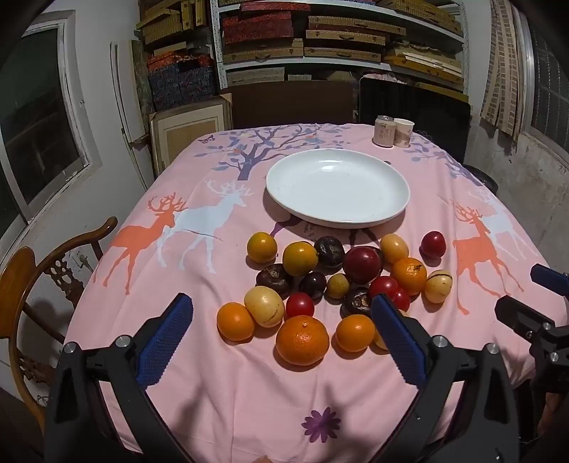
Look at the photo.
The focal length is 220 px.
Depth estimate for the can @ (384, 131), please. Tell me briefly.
It's about 54 cm away.

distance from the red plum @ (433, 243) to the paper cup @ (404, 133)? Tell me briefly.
I get 48 cm.

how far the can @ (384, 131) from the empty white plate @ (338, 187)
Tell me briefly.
It comes to 33 cm.

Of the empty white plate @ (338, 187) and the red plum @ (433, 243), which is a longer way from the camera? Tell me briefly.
Probably the empty white plate.

